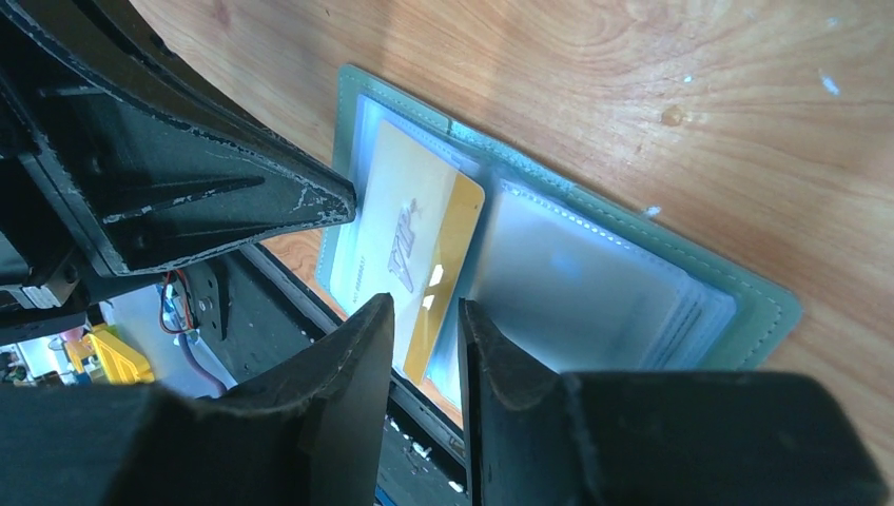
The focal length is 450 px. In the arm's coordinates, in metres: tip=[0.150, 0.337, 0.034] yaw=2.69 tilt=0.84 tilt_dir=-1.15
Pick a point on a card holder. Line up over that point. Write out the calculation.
Card holder: pixel (737, 308)
Going straight down, the gripper lands at: (445, 293)
Offset right in the picture ≈ 0.083 m
Offset up in the picture ≈ 0.020 m (measured in the arm's xy plane; from this camera angle, the point appears below the landing spot)
Picture right, in the arm's axes = (cos(yaw), sin(yaw)) = (cos(2.69), sin(2.69)) = (-0.900, 0.436)
Picture up, in the arm's axes = (-sin(yaw), cos(yaw)) = (-0.436, -0.900)
Move = offset right × picture right + offset up × picture up = 0.083 × (-0.900, 0.436) + 0.020 × (-0.436, -0.900) = (-0.083, 0.018) m
Target = tip + move = (0.150, 0.337) + (-0.083, 0.018) = (0.067, 0.355) m
Length of the move = √((-0.083)² + 0.018²) = 0.085 m
Already lined up (within 0.02 m)? 0.085 ≥ 0.02, so no
